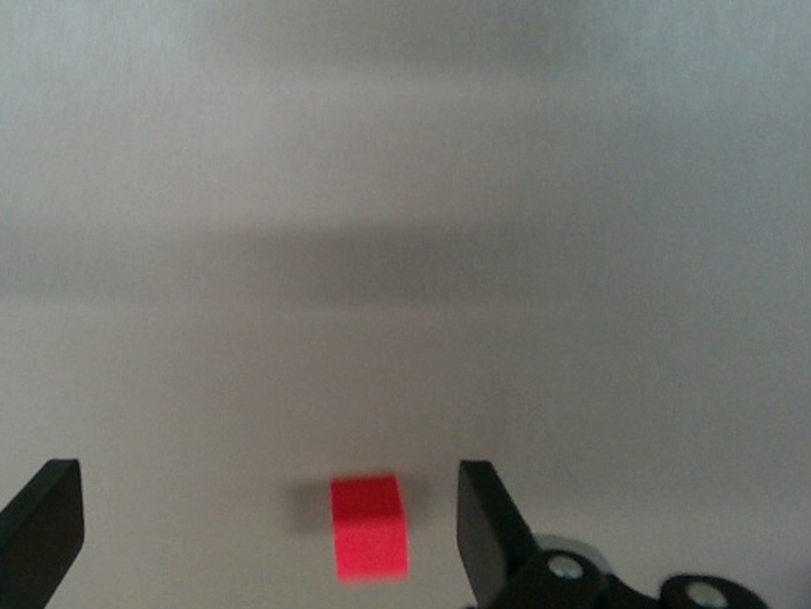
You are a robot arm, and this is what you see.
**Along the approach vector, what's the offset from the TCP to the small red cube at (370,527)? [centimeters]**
13.4

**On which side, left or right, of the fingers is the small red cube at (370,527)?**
right

